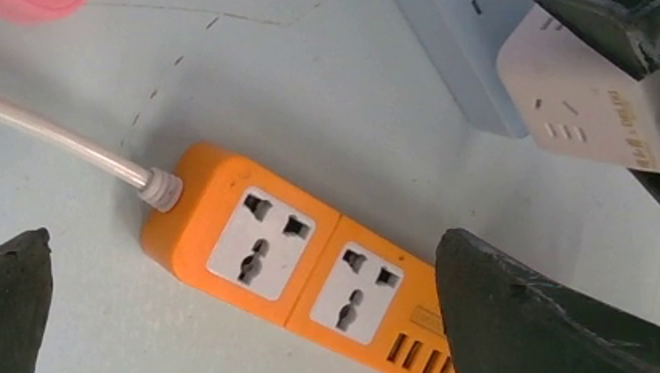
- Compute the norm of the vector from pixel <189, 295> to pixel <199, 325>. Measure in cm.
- ~1.4 cm.
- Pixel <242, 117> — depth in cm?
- ~26.8 cm.
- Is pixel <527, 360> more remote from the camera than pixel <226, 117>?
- Nope.
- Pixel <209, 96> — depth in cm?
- ~25.9 cm.
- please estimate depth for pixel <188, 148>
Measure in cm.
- ~25.8 cm.
